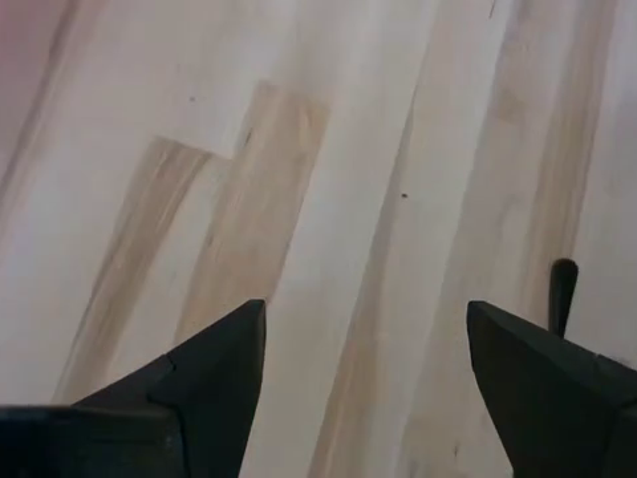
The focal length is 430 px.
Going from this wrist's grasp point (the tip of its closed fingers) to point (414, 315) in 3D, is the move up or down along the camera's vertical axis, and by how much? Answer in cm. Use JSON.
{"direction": "down", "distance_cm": 2.3}

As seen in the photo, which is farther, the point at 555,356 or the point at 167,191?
the point at 167,191

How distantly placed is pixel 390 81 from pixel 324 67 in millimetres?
40

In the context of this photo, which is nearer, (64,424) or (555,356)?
(64,424)

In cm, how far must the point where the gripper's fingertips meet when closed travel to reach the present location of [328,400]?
13.8

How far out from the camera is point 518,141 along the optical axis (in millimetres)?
263

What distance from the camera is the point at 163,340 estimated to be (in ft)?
0.72

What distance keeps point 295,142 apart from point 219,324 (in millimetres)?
165

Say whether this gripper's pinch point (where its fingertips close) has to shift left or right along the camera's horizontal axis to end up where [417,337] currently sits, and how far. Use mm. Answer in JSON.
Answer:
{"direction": "right", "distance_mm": 43}

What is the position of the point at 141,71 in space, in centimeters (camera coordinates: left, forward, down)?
(9.3, 22.8, -8.8)

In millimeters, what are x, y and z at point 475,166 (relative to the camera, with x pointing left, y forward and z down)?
(-95, 256, -43)

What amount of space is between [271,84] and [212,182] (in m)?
0.06

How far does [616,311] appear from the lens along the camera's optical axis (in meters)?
0.27

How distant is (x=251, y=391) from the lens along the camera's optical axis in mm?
93

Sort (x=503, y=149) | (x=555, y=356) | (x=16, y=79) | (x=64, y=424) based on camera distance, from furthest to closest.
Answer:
(x=503, y=149), (x=16, y=79), (x=555, y=356), (x=64, y=424)

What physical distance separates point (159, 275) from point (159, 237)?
0.065 ft

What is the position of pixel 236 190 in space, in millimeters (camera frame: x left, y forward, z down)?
(43, 231, -26)

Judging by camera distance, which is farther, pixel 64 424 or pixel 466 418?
pixel 466 418

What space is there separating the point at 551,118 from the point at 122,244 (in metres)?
0.26

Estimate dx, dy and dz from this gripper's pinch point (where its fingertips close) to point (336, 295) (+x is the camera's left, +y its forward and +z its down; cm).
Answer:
(0.3, 12.6, 1.1)

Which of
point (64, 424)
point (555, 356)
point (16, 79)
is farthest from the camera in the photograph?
point (16, 79)

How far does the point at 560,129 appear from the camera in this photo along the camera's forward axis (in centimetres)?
26.8

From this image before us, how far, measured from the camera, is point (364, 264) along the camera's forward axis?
0.786ft

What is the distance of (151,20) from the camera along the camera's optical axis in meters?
0.23

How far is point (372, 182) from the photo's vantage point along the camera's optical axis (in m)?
0.24

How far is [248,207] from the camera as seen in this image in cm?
23.2

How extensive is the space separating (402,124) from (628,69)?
0.17 meters
